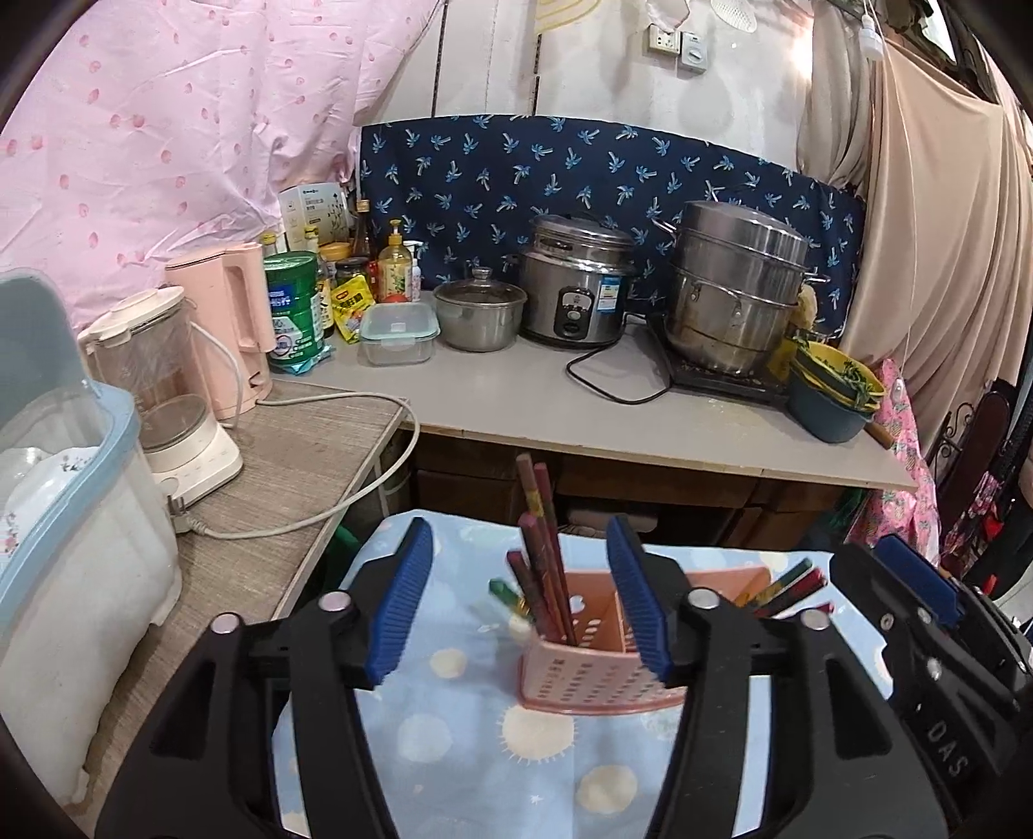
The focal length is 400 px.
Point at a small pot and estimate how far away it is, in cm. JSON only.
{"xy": [482, 310], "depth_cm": 72.5}
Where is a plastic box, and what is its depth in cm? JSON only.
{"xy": [396, 333], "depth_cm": 66.7}
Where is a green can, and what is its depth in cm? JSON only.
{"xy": [292, 272], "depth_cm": 54.7}
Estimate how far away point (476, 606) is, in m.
0.37
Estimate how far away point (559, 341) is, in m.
0.81
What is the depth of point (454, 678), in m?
0.30
